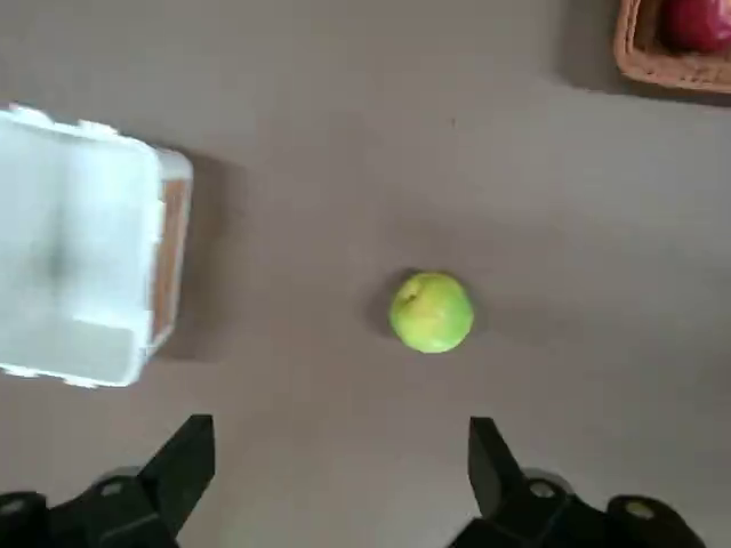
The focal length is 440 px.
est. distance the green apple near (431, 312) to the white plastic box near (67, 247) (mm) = 378
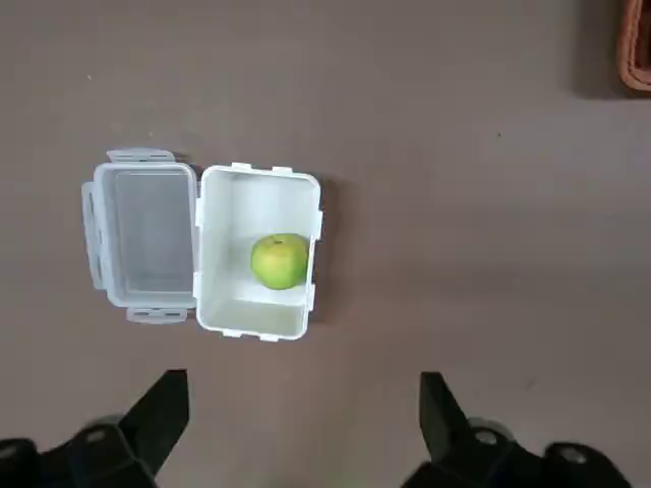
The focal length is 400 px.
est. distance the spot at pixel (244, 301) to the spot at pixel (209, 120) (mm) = 278
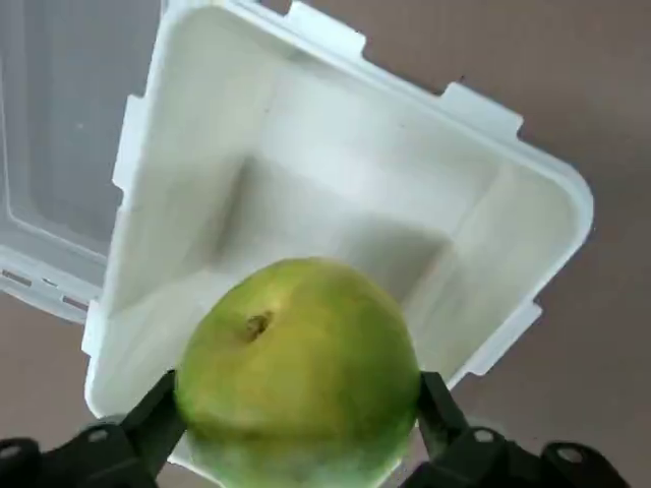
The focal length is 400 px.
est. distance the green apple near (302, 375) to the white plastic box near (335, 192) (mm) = 145
